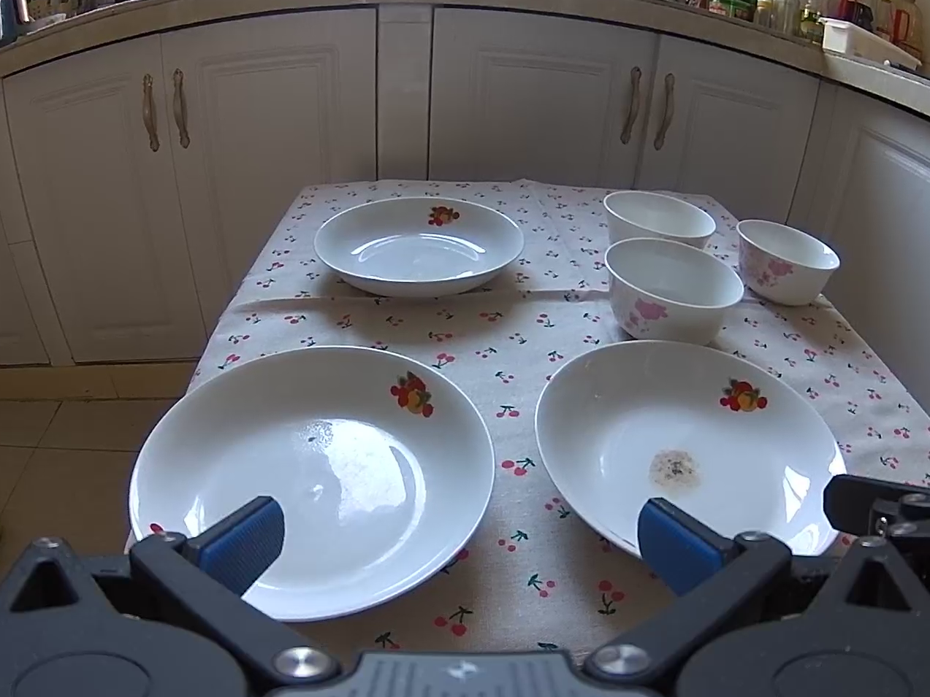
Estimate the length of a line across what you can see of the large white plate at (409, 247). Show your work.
Real size ≈ 17.7 cm
Edge pixels: (315, 246), (522, 246)
Apparent size = 522 − 315 = 207 px
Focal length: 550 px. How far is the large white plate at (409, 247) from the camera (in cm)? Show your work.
Depth = focal length × real size ÷ apparent size = 550 × 17.7 ÷ 207 = 47.0 cm
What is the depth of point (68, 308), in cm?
94.5
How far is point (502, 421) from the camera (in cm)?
32.0
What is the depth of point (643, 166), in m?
0.897
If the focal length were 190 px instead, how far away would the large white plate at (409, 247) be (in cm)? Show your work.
Depth = focal length × real size ÷ apparent size = 190 × 17.7 ÷ 207 = 16.2 cm
